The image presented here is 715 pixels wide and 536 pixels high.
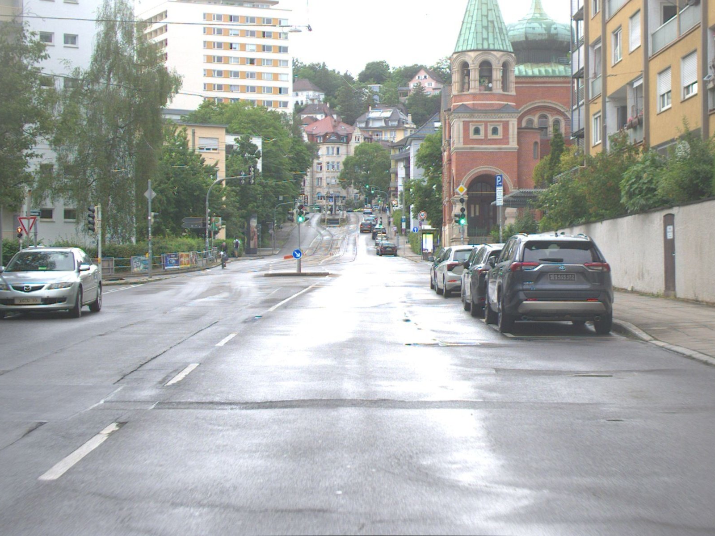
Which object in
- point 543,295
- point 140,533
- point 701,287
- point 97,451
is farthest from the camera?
point 701,287

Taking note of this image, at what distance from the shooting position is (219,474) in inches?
404

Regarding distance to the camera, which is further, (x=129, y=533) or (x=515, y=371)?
(x=515, y=371)

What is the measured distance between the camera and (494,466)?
10647mm

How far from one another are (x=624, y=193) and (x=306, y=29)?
17.1 m

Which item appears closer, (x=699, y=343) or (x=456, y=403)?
(x=456, y=403)

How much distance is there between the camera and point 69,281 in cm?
3048

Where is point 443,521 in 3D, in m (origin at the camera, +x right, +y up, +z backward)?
(0.49, -1.42, -8.66)

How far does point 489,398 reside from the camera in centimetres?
1501

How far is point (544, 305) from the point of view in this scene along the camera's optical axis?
970 inches

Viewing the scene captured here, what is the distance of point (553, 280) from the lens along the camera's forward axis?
2464 cm

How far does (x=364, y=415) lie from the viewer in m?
13.5

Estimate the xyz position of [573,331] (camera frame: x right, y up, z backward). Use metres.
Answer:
(3.70, -1.08, -26.22)

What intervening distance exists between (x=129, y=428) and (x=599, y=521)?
5204mm

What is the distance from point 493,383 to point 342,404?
2.75 m

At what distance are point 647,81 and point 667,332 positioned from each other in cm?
3580

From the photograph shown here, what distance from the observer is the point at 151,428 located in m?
12.8

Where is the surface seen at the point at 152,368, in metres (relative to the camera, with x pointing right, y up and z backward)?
(-2.46, -1.20, -18.41)

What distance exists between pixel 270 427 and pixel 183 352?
323 inches

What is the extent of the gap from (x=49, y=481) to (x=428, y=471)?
8.41 ft

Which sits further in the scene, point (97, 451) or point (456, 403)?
point (456, 403)

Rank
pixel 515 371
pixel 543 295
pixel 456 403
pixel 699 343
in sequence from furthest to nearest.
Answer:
pixel 543 295
pixel 699 343
pixel 515 371
pixel 456 403

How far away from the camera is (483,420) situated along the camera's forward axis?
13219 mm
